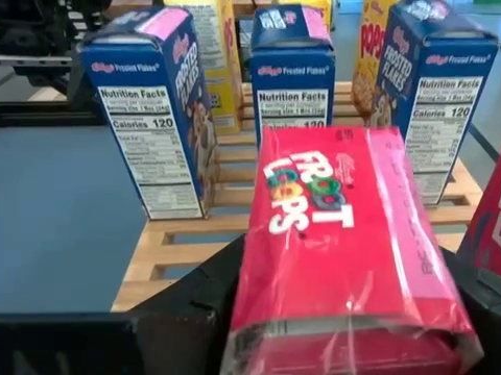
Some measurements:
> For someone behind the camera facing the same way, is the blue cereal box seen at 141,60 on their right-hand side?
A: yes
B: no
B
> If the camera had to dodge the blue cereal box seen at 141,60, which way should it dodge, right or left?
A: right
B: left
A
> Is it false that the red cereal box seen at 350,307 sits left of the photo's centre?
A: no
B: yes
B
